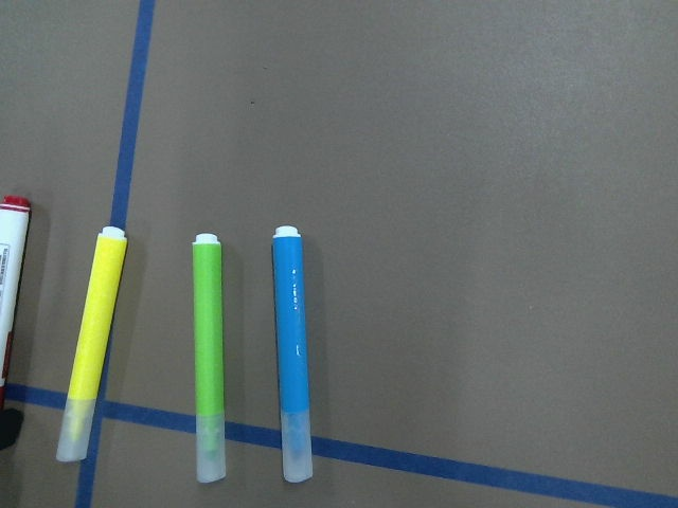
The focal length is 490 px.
Loading items starting from the right side of the image, is the yellow pen at x=111, y=242 loaded after or before the blue pen at x=288, y=259?
after
In a swap of the blue pen at x=288, y=259 and the yellow pen at x=111, y=242, is the yellow pen at x=111, y=242's trip across the image toward the left or right?
right
